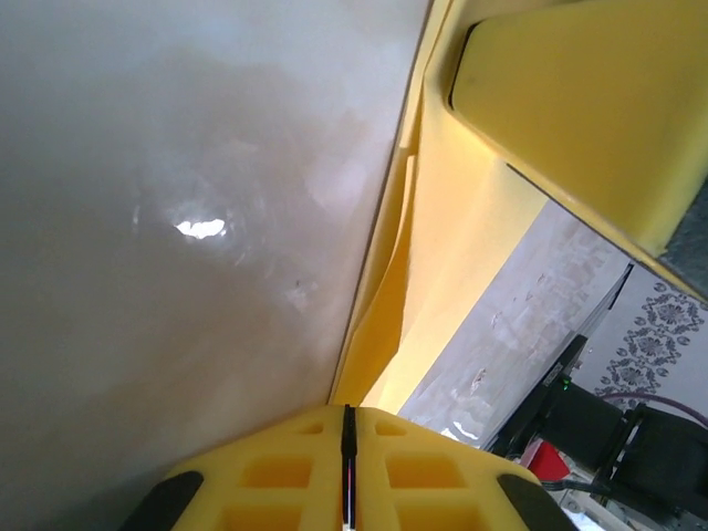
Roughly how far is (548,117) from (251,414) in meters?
0.069

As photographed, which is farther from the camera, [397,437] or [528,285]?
[528,285]

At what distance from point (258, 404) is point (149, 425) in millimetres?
21

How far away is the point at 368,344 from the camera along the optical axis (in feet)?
0.309

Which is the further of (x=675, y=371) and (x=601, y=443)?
(x=675, y=371)

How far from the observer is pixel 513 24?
0.064 metres

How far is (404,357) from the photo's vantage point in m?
0.120

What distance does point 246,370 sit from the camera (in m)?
0.071

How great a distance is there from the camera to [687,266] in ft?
0.204

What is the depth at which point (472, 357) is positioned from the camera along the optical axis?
0.176 metres

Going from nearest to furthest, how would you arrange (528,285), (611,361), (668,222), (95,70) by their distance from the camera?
(95,70) → (668,222) → (528,285) → (611,361)

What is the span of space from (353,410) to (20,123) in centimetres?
7.1

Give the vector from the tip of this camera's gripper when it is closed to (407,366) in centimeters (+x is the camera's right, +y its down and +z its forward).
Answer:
(1.7, -0.6, 3.1)

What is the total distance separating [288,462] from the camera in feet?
0.235

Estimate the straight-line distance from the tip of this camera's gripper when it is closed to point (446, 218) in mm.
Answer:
52

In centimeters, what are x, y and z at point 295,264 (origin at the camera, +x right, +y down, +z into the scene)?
(-0.8, -0.1, 6.9)

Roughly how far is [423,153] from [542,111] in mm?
22

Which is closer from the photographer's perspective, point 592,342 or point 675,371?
point 675,371

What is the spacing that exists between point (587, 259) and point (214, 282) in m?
0.291

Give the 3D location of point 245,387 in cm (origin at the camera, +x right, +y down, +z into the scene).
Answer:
(-1.7, 2.0, 7.3)

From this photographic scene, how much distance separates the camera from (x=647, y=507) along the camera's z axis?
32.9 centimetres

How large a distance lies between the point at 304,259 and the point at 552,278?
0.192 m

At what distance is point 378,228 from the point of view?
0.266ft

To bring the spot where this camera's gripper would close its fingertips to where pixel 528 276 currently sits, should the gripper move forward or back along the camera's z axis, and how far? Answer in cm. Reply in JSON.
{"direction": "forward", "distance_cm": 9.1}

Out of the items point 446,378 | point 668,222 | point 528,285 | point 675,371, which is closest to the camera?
point 668,222

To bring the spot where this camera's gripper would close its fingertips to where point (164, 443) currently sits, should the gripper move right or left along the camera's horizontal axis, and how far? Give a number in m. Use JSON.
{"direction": "left", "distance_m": 0.028}

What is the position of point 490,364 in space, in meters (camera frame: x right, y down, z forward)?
(0.068, 0.045, 0.206)
